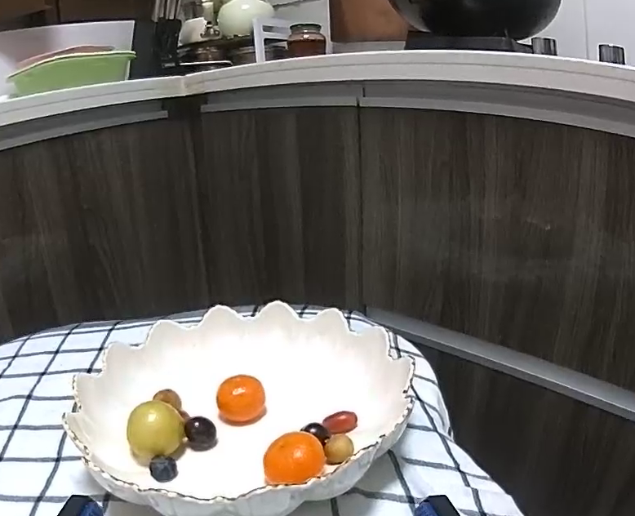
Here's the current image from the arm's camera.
(1) Determine whether pixel (92, 40) is positioned at a distance of less than 59 cm from the camera.
Solution: no
(2) In terms of distance from the camera, does pixel (384, 347) exceed pixel (459, 308)?
Solution: no
(3) Tell me the distance from the viewpoint to pixel (395, 463).
Solution: ~36.8 cm
(4) Which is nearer to the camera, would you say: pixel (135, 121) or pixel (573, 80)?
Solution: pixel (573, 80)
